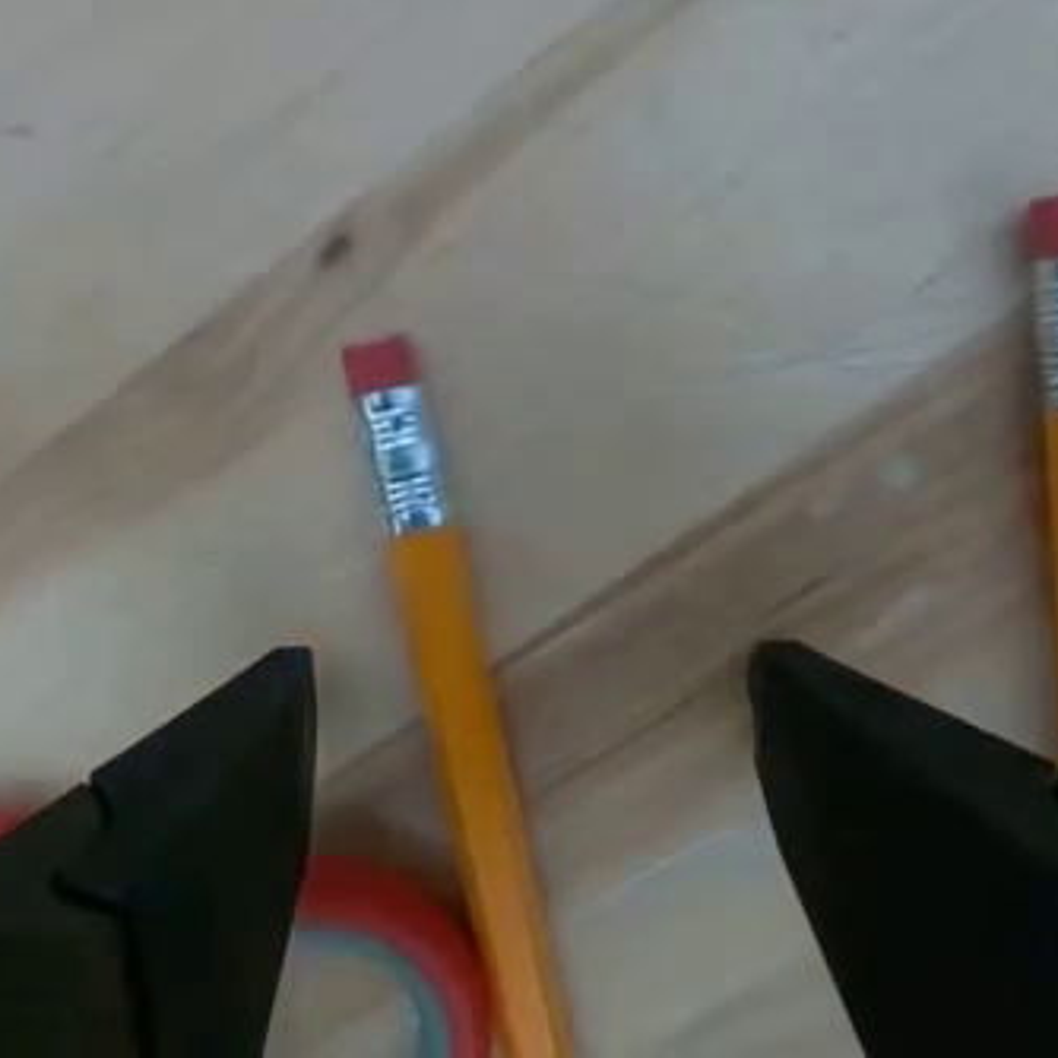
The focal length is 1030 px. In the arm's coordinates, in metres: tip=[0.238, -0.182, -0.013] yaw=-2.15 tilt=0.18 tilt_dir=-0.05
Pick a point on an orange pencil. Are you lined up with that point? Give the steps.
Orange pencil: at (448, 679)
Going straight down, the gripper lands at: (524, 670)
Error right in the image: about -0.008 m
Error up in the image: about 0.001 m
Image right, in the arm's axes = (cos(yaw), sin(yaw)) = (cos(-2.15), sin(-2.15)) = (-0.547, -0.837)
Image up, in the arm's axes = (-sin(yaw), cos(yaw)) = (0.837, -0.547)
Move = error right * image right + error up * image up = -0.008 * (-0.547, -0.837) + 0.001 * (0.837, -0.547) = (0.005, 0.006) m
New position = tip + move = (0.238, -0.182) + (0.005, 0.006) = (0.243, -0.176) m
Length of the move = sqrt(0.005^2 + 0.006^2) = 0.008 m
Lined up (within 0.02 m)? 0.008 < 0.02, so yes
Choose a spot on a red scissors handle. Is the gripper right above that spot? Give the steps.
Red scissors handle: at (356, 907)
Going straight down, the gripper lands at: (524, 670)
Error right in the image: about -0.018 m
Error up in the image: about -0.025 m
Image right, in the arm's axes = (cos(yaw), sin(yaw)) = (cos(-2.15), sin(-2.15)) = (-0.547, -0.837)
Image up, in the arm's axes = (-sin(yaw), cos(yaw)) = (0.837, -0.547)
Move = error right * image right + error up * image up = -0.018 * (-0.547, -0.837) + (-0.025) * (0.837, -0.547) = (-0.011, 0.029) m
New position = tip + move = (0.238, -0.182) + (-0.011, 0.029) = (0.227, -0.153) m
Length of the move = sqrt((-0.011)^2 + 0.029^2) = 0.031 m
Lined up (within 0.02 m)? 0.031 >= 0.02, so no
